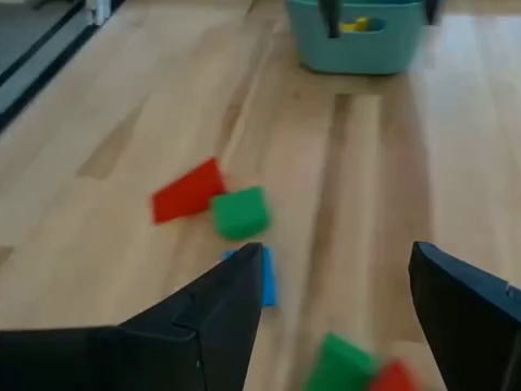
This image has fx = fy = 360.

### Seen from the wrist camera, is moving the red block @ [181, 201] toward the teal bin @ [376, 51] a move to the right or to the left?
Right.

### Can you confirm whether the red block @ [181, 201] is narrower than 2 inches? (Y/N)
Y.

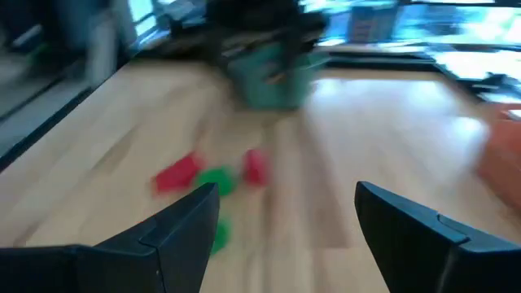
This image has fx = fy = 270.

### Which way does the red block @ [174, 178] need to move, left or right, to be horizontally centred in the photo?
Right.

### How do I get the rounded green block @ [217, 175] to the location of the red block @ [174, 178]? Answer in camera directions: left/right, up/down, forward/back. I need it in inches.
Left 2.0 inches, down 0.2 inches, forward 0.2 inches.

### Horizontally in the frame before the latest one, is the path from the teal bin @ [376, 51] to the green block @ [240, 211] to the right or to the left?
Left.

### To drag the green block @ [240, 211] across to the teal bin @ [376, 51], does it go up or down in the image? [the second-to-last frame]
Up.

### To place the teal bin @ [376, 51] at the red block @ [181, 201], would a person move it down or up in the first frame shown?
Down.

